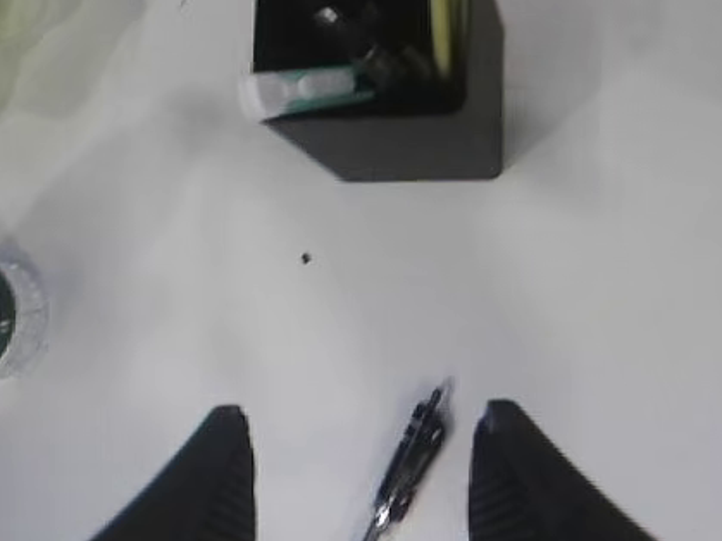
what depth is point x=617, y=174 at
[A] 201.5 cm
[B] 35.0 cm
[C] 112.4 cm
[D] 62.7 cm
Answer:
[B] 35.0 cm
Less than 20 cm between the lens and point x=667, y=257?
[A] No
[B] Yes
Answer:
[A] No
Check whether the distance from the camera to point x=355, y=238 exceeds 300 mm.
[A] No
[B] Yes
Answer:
[B] Yes
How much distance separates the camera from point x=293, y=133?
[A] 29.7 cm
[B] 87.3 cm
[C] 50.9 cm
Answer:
[A] 29.7 cm
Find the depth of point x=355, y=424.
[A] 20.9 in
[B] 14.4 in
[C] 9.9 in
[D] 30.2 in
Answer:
[B] 14.4 in
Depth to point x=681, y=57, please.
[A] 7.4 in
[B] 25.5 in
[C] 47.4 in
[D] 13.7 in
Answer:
[D] 13.7 in
